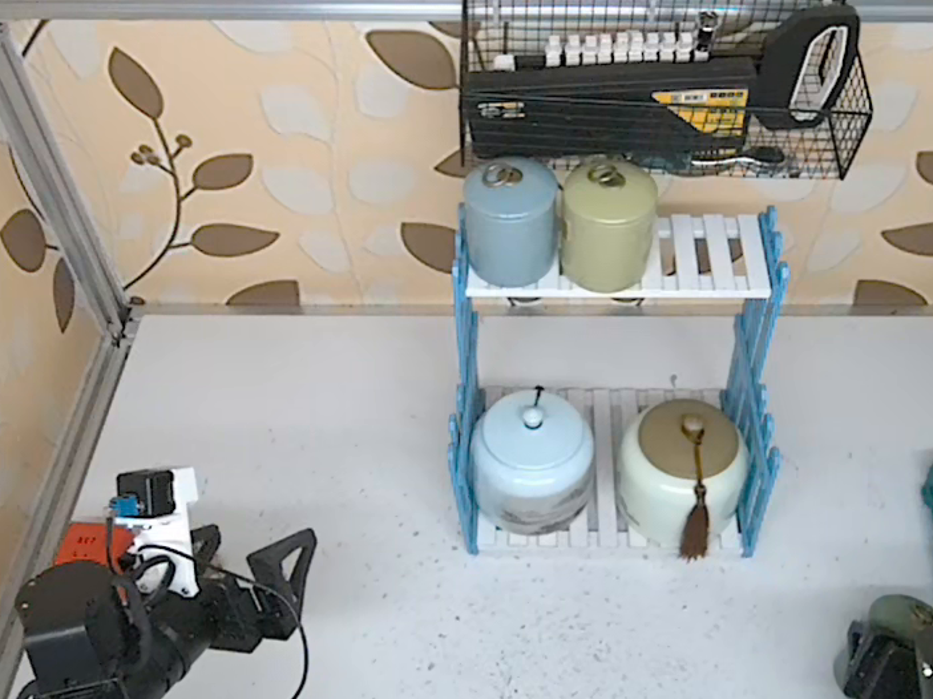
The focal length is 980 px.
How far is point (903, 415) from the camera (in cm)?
123.7
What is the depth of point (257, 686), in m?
1.14
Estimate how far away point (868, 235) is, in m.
1.18
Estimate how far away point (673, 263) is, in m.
1.21
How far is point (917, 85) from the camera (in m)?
1.02
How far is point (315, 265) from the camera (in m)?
1.21
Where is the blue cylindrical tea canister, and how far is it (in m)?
(512, 203), 0.812 m
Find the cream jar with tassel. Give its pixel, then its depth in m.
(681, 459), 0.937 m
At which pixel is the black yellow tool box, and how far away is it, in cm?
(647, 109), 84.0 cm
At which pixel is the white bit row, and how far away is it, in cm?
(630, 47), 84.4 cm
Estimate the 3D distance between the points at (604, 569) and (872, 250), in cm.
52.7
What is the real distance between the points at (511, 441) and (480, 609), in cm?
17.2
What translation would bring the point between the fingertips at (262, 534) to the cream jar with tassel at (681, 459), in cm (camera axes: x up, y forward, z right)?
5.4, 14.5, 36.3
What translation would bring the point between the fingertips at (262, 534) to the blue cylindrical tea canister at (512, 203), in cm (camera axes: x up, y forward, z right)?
27.2, 2.1, 20.2
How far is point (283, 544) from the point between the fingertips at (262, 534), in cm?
7.1
